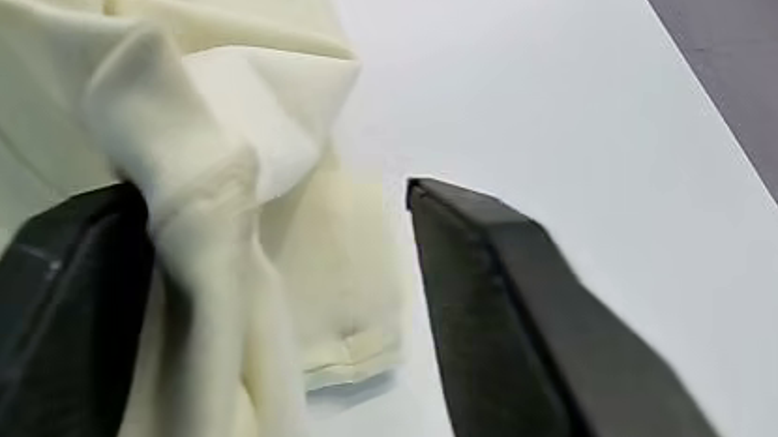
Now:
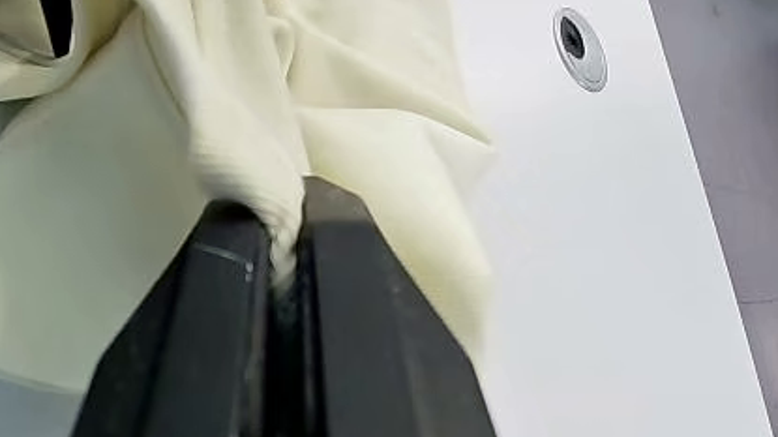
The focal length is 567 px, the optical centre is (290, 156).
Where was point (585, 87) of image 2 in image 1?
out of view
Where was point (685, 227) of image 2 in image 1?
[656, 86]
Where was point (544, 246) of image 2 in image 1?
[487, 149]
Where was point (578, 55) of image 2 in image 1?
out of view
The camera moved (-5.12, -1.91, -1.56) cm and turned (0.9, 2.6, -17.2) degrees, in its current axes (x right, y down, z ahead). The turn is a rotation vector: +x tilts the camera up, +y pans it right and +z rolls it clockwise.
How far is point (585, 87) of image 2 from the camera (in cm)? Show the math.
In image 1: out of view, so can't triangulate
Depth ≈ 36.6 cm
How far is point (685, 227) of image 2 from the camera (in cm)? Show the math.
In image 1: (656, 86)
Lens distortion: small
With the camera's turn undone = (656, 86) rotated by (-0.9, -2.6, 17.2) degrees = (624, 201)
Disparity in x = 624 − 685 = -61 px
Pixels from centre = 624 − 290 = 334 px
Depth = (focal length × move right − pixels from centre × move ahead) / disparity = (567 × (-5.12) − 334 × (-1.56)) / (-61) = (-2903.04 − (-521.04)) / (-61) = -2382 / (-61) = 39.0 cm
